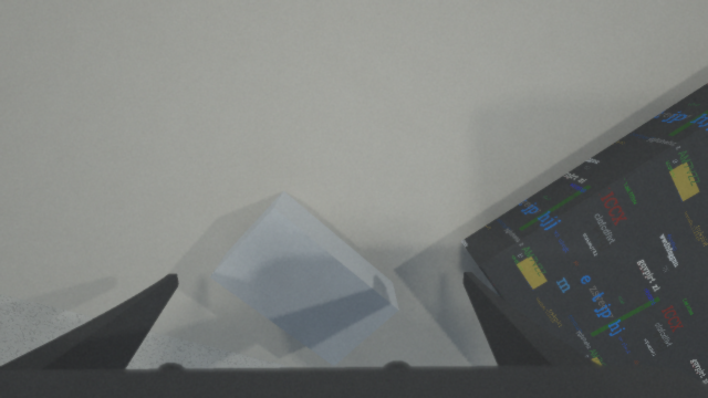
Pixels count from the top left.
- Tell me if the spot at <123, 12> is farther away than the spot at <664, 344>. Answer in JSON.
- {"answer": false}
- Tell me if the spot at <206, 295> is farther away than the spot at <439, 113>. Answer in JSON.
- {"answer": true}
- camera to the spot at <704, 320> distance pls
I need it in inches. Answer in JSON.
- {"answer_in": 5.3}
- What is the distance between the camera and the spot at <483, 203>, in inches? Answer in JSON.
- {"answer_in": 5.6}
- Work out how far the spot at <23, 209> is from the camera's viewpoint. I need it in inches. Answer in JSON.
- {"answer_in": 5.4}
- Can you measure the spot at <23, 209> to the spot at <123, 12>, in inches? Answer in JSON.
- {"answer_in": 3.5}
